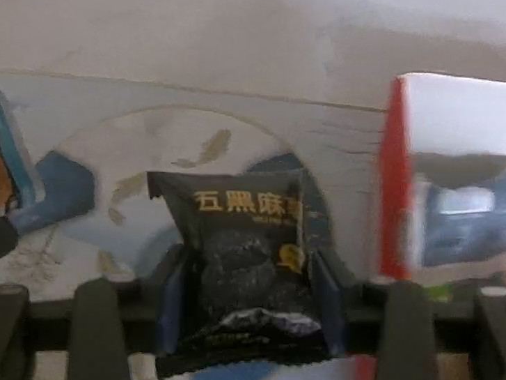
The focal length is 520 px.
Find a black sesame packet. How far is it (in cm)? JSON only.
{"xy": [249, 305], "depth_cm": 11.6}
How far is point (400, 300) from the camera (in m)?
0.09
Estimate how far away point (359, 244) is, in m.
0.34
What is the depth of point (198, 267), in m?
0.12
